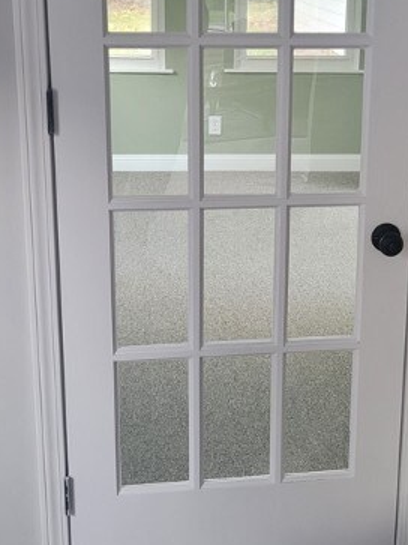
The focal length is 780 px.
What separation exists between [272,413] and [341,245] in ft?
1.44

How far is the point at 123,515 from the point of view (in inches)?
78.0

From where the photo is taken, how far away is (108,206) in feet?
5.61

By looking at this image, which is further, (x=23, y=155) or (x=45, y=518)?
(x=45, y=518)

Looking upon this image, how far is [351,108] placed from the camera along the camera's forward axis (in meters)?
1.67

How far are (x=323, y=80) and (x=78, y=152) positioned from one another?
54 cm

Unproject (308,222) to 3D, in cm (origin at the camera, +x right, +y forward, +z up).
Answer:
(24, 176, 11)

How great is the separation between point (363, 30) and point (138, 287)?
755mm

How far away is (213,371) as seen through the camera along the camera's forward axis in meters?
1.88

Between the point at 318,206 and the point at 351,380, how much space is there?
441 millimetres

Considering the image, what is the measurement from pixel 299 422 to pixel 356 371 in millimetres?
191

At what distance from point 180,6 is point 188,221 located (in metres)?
0.46

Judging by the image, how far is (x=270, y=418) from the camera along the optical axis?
1922 millimetres

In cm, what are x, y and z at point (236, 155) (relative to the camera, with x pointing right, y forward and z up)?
(7, 170, 26)

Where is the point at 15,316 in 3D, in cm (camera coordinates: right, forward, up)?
(-41, 179, -9)

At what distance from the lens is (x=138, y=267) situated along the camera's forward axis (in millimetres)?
1786

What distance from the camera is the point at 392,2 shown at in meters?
1.57

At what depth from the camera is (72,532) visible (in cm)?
199

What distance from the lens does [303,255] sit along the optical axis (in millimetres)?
1797

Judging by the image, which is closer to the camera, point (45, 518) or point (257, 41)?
point (257, 41)
